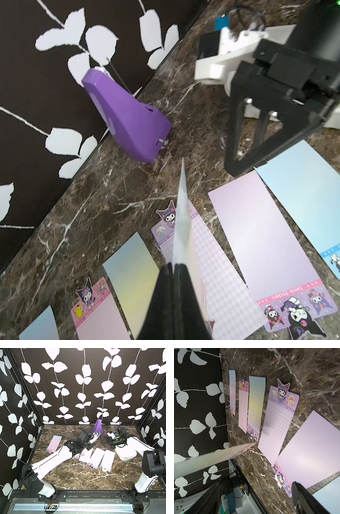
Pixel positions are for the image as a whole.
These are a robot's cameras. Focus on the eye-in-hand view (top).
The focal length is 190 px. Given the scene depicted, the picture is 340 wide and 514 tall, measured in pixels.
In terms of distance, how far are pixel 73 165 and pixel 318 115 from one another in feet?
1.841

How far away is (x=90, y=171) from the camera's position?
0.505 metres

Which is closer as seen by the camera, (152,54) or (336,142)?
(336,142)

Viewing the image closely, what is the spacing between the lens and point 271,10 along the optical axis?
0.462 meters

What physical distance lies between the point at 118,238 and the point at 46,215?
26.6 cm

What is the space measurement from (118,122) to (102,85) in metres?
0.067

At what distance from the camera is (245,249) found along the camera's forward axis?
31.3 centimetres

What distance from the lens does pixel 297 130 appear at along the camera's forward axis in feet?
0.425

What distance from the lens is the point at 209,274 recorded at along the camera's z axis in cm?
32.0

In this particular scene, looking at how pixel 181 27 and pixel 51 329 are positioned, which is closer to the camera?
pixel 51 329

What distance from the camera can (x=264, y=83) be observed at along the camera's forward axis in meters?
0.136

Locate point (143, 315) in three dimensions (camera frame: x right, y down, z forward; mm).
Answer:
(-45, 236, 336)

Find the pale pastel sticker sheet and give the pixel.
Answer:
[182, 212]

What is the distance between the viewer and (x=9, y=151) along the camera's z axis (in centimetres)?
41.6

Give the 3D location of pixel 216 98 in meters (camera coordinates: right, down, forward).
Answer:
(0.106, -0.153, 0.435)

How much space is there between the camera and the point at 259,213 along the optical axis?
12.70 inches

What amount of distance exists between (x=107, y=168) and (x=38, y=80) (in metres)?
0.226

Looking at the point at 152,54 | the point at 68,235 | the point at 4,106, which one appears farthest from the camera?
the point at 152,54
